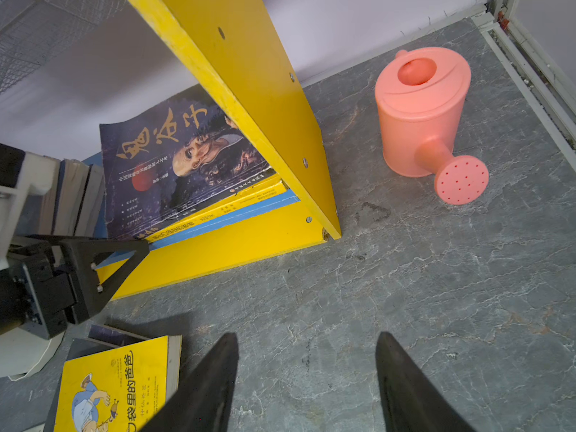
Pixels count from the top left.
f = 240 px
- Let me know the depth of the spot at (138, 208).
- 28.3 cm
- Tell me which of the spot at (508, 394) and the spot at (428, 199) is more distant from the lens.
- the spot at (428, 199)
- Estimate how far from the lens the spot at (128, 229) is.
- 28.0 cm
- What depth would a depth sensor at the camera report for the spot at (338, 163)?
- 39.5 cm
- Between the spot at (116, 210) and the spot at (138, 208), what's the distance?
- 3.1 cm
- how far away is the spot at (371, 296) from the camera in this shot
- 30.7 cm
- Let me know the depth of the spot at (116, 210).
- 29.1 cm
